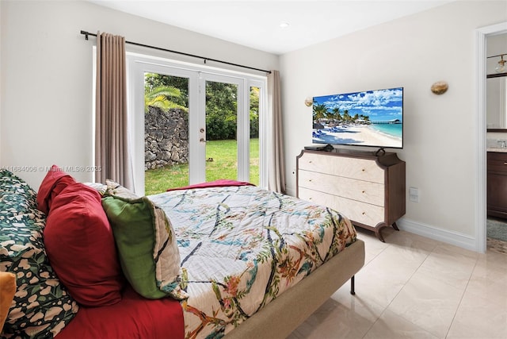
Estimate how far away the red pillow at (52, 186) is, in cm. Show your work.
Edges: (68, 174), (39, 209)
Real size ≈ 23.6 cm
Apparent size = √((68 - 39)² + (209 - 174)²) = 45 px
Focal length ≈ 260 px
Depth = focal length × real size / apparent size = 260 × 23.6 / 45 = 136.4 cm
